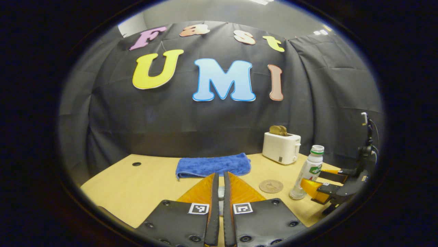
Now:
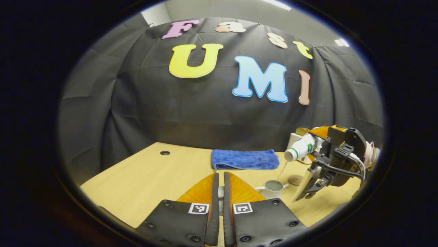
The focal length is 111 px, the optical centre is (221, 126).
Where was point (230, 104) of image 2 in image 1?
[193, 110]
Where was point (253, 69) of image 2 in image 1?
[214, 71]
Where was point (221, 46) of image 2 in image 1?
[182, 51]
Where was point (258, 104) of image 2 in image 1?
[222, 106]
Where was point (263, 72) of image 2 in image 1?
[225, 72]
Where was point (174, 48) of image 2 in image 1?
[137, 60]
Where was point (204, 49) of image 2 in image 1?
[165, 57]
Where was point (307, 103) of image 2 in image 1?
[280, 98]
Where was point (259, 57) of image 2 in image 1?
[221, 57]
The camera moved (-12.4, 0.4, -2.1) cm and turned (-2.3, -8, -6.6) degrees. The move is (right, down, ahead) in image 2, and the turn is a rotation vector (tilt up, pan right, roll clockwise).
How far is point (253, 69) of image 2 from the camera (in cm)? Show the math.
Match in image 1: (214, 71)
Lens distortion: too large to triangulate
Depth by eye ~ 62.2 cm
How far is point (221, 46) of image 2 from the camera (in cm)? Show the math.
Match in image 1: (182, 51)
Lens distortion: too large to triangulate
Depth by eye ~ 58.5 cm
